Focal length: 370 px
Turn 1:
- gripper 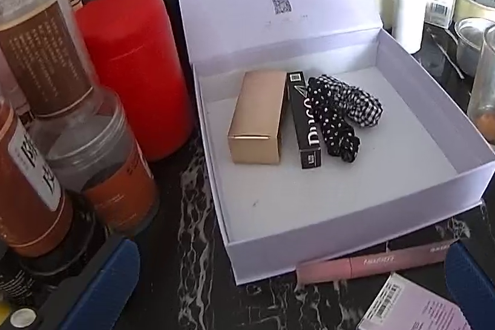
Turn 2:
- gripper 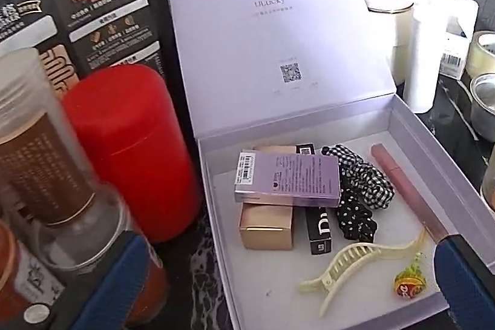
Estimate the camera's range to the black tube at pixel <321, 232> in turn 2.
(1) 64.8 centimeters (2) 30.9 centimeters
2
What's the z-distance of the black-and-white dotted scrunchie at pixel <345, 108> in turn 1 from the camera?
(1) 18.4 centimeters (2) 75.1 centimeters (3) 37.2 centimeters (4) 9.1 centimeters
3
